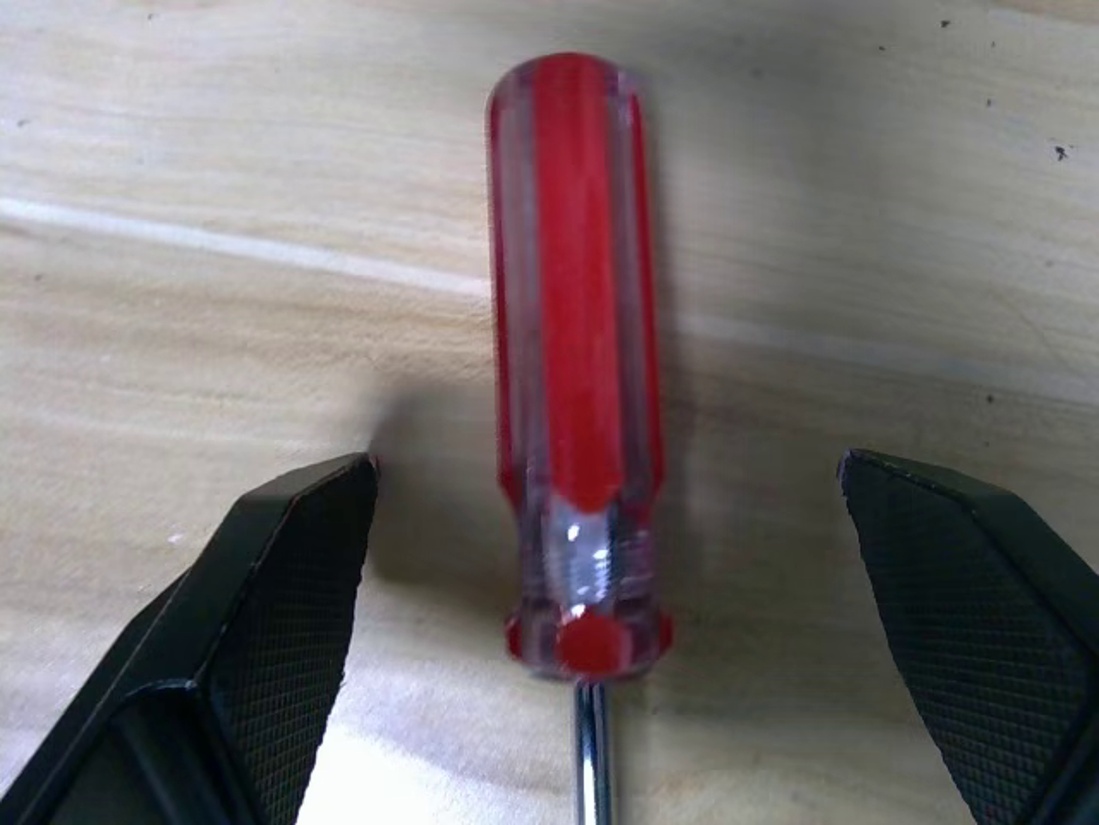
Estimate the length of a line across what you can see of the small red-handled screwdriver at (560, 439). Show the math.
Real span ≈ 2.3 cm
Edge pixels: (499, 443), (660, 435)
Span in pixels = √((660 − 499)² + (443 − 435)²) = 161 px
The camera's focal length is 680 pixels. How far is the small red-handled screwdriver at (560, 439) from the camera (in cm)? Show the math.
Depth = focal length × real span / span in pixels = 680 × 2.3 / 161 = 9.7 cm
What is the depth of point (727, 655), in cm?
10.2
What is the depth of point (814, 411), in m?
0.110
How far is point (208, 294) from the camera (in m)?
0.110
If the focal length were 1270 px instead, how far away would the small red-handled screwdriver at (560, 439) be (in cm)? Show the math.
Depth = focal length × real span / span in pixels = 1270 × 2.3 / 161 = 18.1 cm
